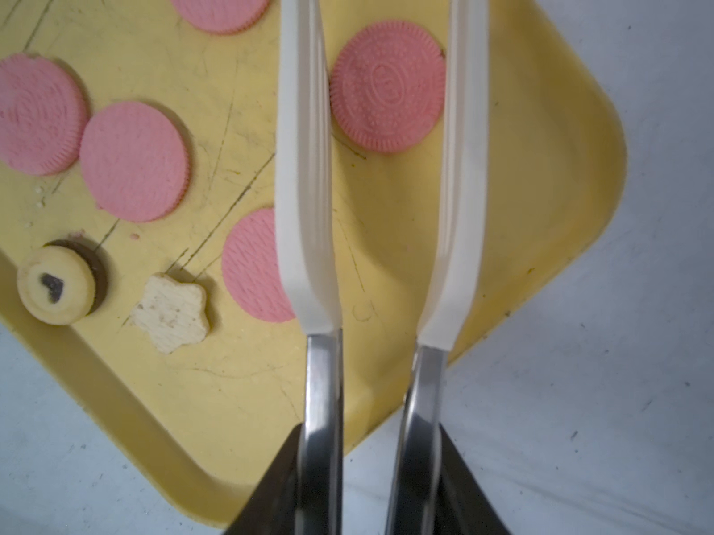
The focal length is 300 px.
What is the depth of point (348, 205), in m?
0.120
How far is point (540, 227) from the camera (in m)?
0.116
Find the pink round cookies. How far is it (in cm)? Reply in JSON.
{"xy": [388, 86], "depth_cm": 11.2}
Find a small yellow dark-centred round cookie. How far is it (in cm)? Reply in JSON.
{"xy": [59, 284], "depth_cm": 12.1}
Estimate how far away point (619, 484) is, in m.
0.130
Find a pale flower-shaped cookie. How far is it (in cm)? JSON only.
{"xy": [170, 317], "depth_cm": 12.2}
